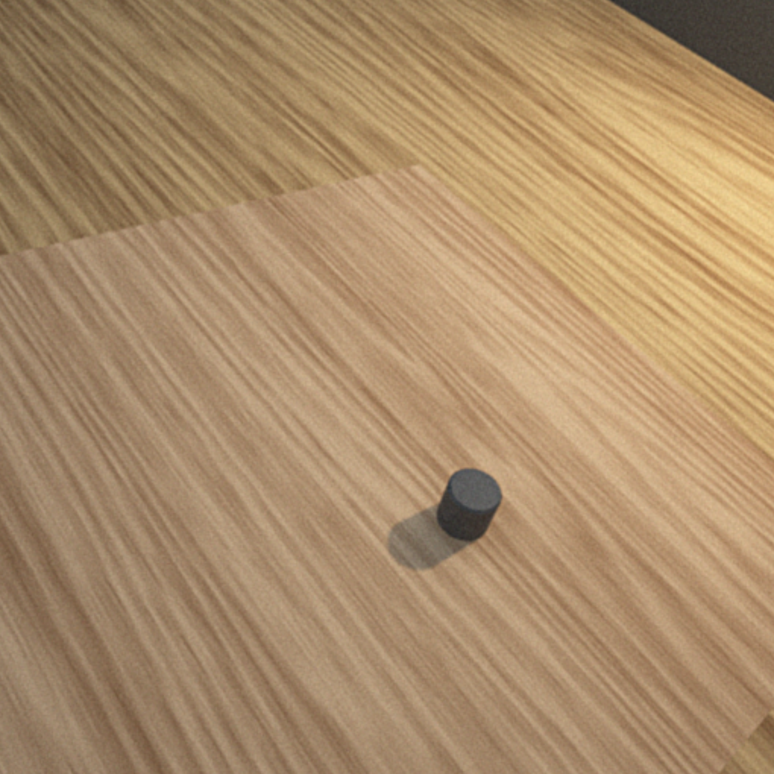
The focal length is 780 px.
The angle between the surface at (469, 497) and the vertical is 89°.
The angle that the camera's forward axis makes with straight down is 46°.
